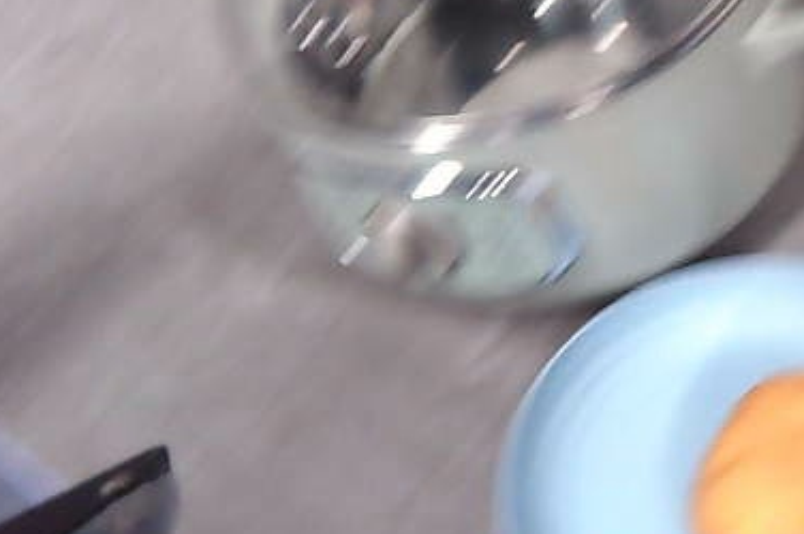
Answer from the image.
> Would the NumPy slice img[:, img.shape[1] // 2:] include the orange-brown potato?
Yes
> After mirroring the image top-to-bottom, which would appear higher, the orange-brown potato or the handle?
The orange-brown potato
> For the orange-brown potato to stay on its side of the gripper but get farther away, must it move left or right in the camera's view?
Right
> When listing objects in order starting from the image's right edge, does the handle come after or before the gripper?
Before
